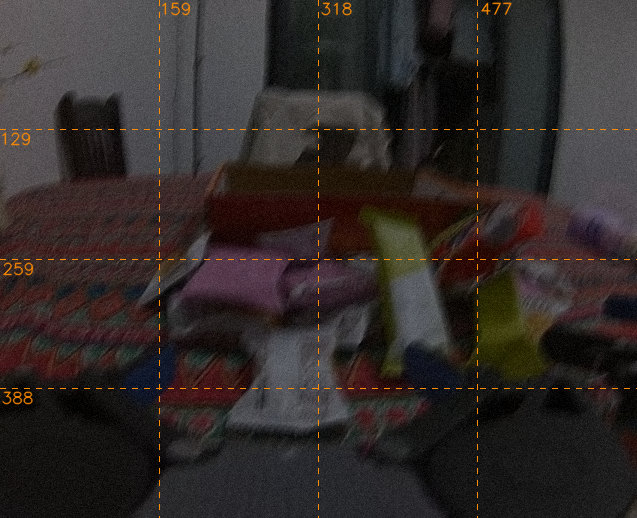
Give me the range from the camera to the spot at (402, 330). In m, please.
0.217

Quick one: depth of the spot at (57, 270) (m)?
0.298

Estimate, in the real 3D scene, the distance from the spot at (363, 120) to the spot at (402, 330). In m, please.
1.199

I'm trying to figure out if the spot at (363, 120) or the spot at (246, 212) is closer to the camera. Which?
spot at (246, 212)

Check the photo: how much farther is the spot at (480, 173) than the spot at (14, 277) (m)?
3.310

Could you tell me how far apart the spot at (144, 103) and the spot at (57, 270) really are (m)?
1.315

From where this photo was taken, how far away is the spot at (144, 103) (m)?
1.310

